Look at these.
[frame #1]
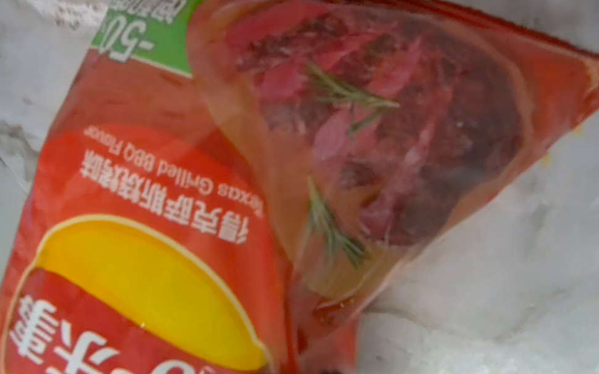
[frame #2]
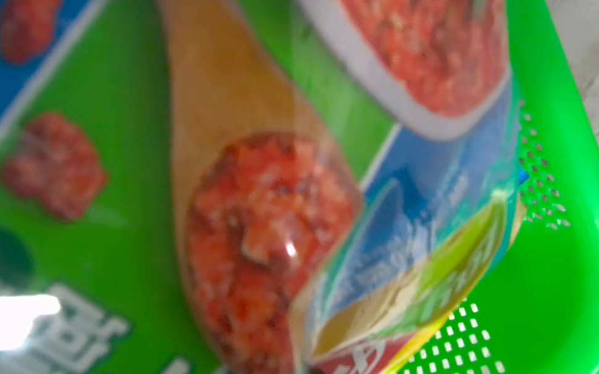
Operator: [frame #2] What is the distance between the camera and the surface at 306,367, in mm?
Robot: 73
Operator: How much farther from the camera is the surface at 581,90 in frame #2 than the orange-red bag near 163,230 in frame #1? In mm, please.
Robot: 167
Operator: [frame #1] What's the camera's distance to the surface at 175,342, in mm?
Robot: 94
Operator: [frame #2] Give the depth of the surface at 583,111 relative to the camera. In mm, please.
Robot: 179
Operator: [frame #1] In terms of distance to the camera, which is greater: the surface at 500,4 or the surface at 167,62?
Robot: surface at 500,4
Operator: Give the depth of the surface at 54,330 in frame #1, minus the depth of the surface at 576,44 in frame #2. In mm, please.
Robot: -156
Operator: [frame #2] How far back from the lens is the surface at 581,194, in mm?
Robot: 184
